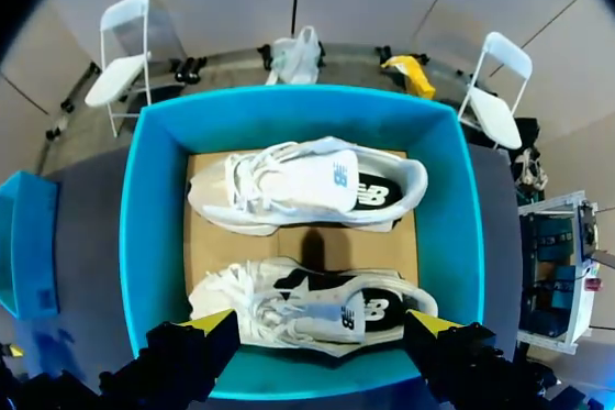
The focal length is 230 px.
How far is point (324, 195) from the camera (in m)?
0.223
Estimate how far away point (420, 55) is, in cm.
127.2
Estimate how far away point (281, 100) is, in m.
0.217
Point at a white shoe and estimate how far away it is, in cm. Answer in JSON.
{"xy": [330, 179], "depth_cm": 22.6}
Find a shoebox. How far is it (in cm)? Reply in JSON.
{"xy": [180, 130], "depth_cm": 23.7}
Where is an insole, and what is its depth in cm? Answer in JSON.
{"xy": [378, 192], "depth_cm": 29.8}
